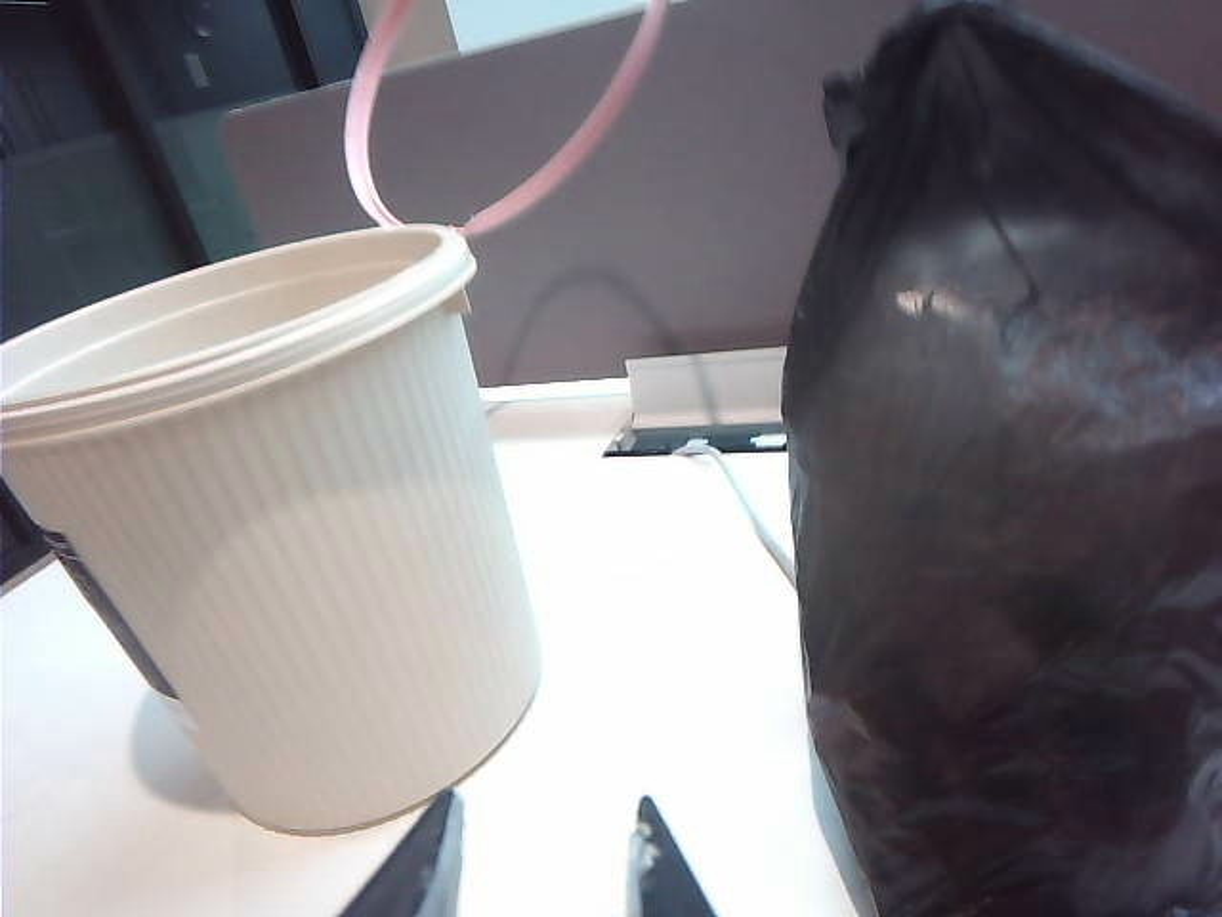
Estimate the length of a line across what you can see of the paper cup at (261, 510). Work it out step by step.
Actual span: about 32.4 cm
Edge pixels: (222, 265), (314, 832)
Span in pixels = sqrt((314 - 222)^2 + (832 - 265)^2) = 574 px
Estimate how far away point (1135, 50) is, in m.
0.60
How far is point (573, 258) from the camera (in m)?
0.83
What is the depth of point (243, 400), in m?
0.33
